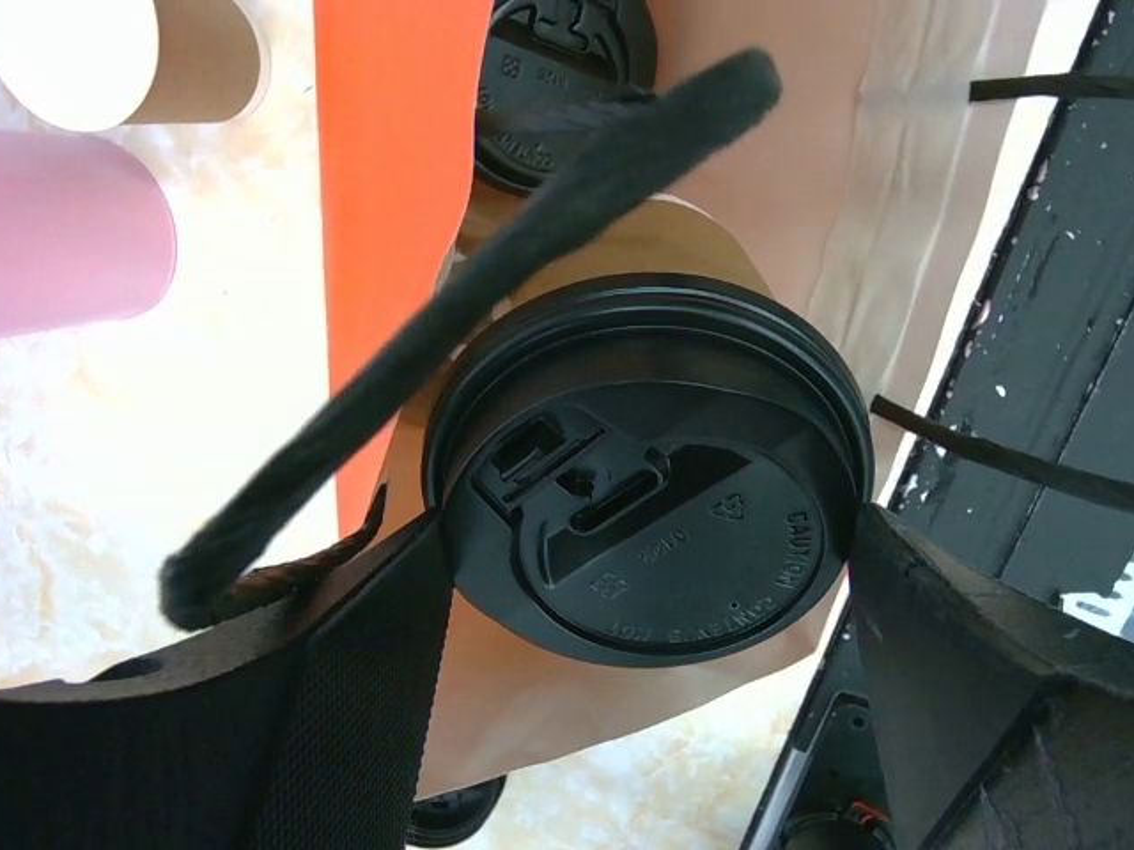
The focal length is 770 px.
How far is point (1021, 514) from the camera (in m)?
0.389
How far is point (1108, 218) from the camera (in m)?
0.347
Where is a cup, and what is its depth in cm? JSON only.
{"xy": [32, 234], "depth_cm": 36.6}
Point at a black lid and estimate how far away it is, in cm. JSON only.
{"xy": [649, 459], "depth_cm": 13.1}
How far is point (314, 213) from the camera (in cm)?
42.4
